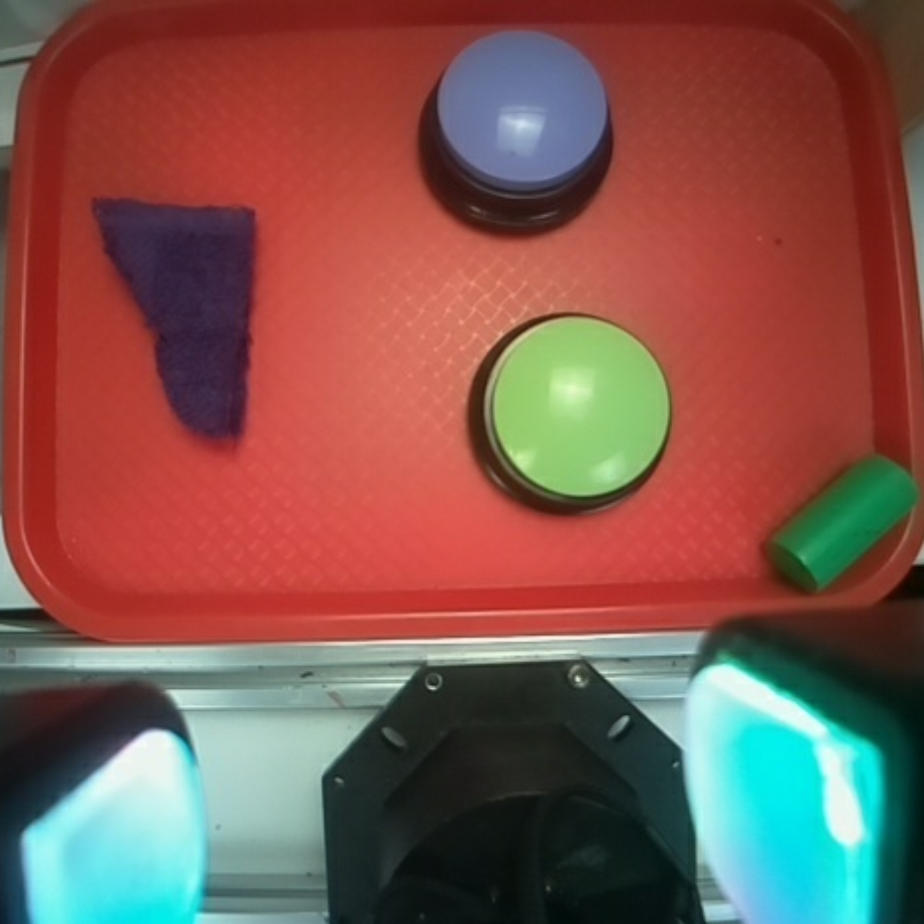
**Give your best guess for how wide the light green button at [579, 412] is. Answer in millimeters. Roughly is fine. Tell me briefly.**
Roughly 73 mm.

**For a two-finger grasp, how wide is the green cylinder at [839, 521] in millimeters? Roughly is fine. Tell me briefly.**
32 mm

**What does the green cylinder at [839, 521] measure lengthwise in millimeters? Roughly is fine. Tell me briefly.**
About 72 mm.

**Say the depth of the dark purple-blue terry cloth at [187, 303]. Answer in millimeters. Roughly is fine. Tell me briefly.**
Maybe 285 mm.

